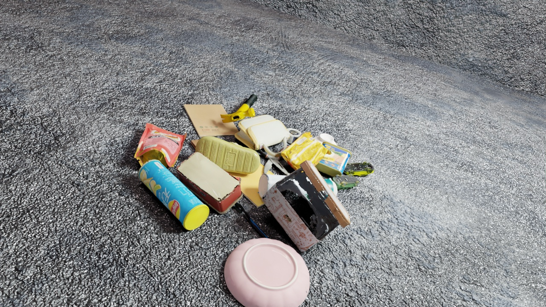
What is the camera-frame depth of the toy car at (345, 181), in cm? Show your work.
Edges: (334, 182), (358, 179)
Real size across the line of sight ≈ 7.4 cm
Size in the image = √((358 − 334)² + (182 − 179)²) = 24 px
Focal length ≈ 390 px
Distance = focal length × real size / size in the image = 390 × 7.4 / 24 = 120.2 cm
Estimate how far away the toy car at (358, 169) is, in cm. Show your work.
Edges: (343, 171), (374, 168)
Real size across the line of sight ≈ 10.2 cm
Size in the image = √((374 − 343)² + (171 − 168)²) = 31 px
Distance = focal length × real size / size in the image = 390 × 10.2 / 31 = 128.3 cm
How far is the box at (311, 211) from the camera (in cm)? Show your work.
Edges: (283, 178), (326, 235)
Real size across the line of sight ≈ 17.4 cm
Size in the image = √((326 − 283)² + (235 − 178)²) = 71 px
Distance = focal length × real size / size in the image = 390 × 17.4 / 71 = 95.6 cm
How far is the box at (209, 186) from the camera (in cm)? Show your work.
Edges: (182, 162), (236, 202)
Real size across the line of sight ≈ 17.6 cm
Size in the image = √((236 − 182)² + (202 − 162)²) = 67 px
Distance = focal length × real size / size in the image = 390 × 17.6 / 67 = 102.4 cm
